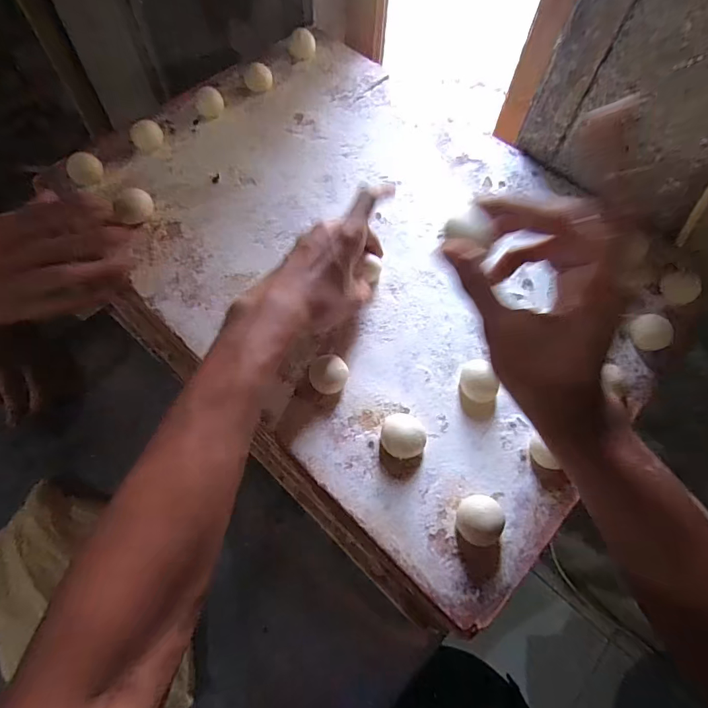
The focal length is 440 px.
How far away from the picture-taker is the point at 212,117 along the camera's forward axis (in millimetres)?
522

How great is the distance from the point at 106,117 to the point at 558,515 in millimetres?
1662

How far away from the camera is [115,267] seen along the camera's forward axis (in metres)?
0.424

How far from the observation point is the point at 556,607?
3.865 ft

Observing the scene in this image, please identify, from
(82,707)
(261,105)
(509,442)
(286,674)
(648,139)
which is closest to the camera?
(82,707)

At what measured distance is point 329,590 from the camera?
0.552 meters

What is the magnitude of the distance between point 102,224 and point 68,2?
1.246 meters

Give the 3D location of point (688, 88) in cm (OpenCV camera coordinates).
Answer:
(28.5, -22.7, 37.4)

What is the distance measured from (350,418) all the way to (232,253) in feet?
0.684

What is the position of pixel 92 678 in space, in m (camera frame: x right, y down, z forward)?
(-0.118, 0.146, 0.197)

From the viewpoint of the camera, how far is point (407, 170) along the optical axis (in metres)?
0.495

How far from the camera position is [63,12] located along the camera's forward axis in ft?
3.893

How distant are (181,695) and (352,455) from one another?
33.1 centimetres

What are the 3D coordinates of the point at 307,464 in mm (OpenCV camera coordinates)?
(-37, 87, 346)

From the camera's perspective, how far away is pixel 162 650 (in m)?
0.223

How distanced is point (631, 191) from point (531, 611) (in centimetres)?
117.3

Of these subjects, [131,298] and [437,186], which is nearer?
[131,298]

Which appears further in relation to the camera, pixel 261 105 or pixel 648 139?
pixel 261 105

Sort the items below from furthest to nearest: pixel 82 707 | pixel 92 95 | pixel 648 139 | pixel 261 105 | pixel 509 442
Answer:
pixel 92 95 > pixel 261 105 > pixel 648 139 > pixel 509 442 > pixel 82 707

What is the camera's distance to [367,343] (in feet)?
1.299

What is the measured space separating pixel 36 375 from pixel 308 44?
0.555 metres

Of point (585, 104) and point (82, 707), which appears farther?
point (585, 104)

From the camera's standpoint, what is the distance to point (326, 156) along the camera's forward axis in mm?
498
